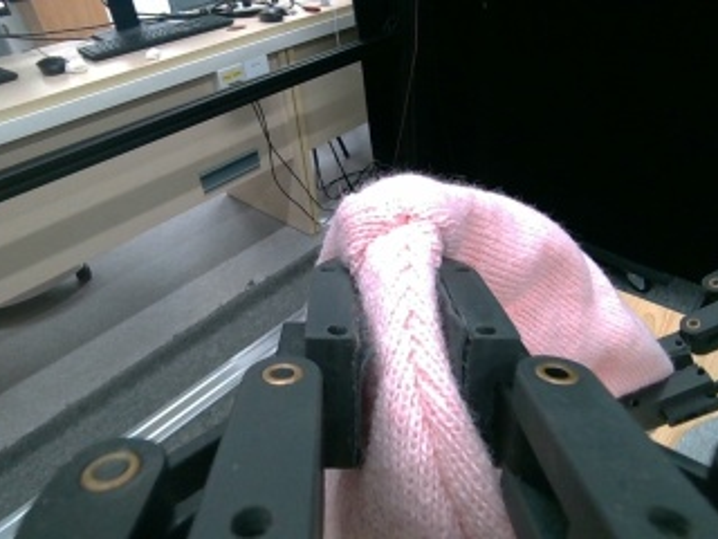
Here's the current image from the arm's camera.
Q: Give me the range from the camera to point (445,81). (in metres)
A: 1.461 metres
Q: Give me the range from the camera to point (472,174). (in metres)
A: 1.658 metres
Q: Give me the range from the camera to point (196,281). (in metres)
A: 1.629 metres
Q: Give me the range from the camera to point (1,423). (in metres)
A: 1.235 metres
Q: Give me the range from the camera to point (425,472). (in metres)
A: 0.072 metres
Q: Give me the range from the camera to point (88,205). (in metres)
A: 1.193 metres
